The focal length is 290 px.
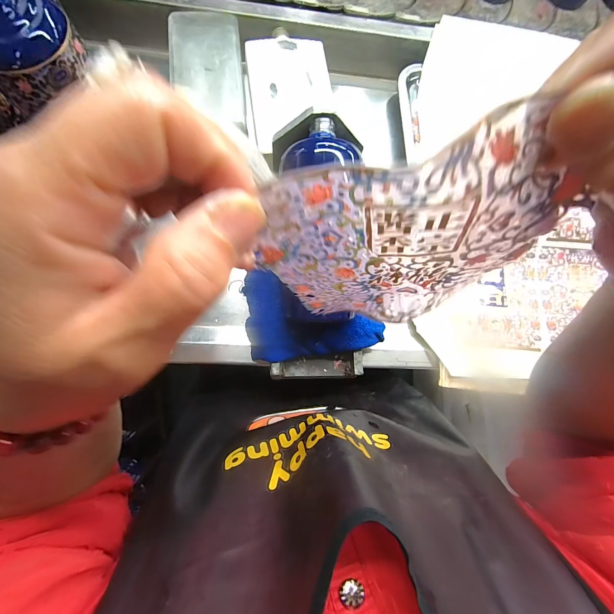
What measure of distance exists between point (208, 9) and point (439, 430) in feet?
1.937

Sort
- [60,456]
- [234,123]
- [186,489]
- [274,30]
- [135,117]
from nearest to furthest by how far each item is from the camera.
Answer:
[135,117], [60,456], [186,489], [234,123], [274,30]

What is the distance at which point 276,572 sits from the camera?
0.154 m

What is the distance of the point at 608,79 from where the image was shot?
71 mm

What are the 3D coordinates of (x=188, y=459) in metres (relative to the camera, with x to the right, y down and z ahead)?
(-0.102, 0.132, 0.250)

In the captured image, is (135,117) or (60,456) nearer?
(135,117)

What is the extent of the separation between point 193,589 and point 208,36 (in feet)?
1.810

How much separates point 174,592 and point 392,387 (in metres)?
0.285

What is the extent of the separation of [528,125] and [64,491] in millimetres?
301

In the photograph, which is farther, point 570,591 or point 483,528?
point 483,528

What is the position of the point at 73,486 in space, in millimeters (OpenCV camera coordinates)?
(-156, 119, 194)

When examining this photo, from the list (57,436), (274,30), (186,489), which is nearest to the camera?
(57,436)

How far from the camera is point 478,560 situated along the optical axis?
0.158m

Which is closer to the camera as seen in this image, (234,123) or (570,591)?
(570,591)

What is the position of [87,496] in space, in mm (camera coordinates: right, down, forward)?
(-156, 134, 206)

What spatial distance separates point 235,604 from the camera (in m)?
0.144

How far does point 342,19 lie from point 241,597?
0.634m

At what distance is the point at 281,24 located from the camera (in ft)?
1.355

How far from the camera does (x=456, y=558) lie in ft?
0.504

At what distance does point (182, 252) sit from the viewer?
0.243 feet

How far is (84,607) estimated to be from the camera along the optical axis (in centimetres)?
15.8

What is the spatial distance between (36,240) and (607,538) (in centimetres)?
29.5

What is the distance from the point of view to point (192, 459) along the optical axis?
25.1cm
